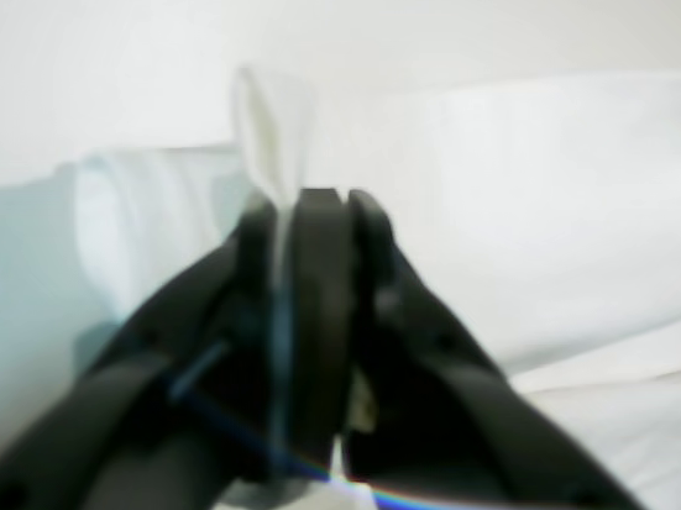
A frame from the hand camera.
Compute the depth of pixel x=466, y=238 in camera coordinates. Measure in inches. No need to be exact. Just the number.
8

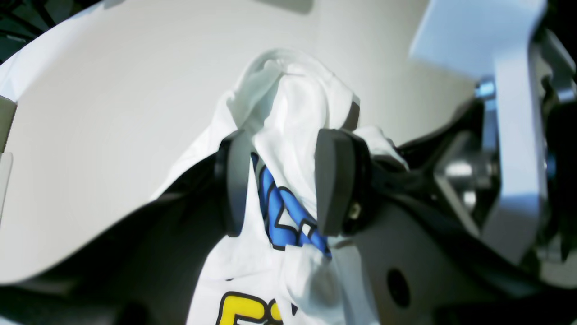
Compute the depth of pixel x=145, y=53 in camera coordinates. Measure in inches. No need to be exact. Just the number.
12

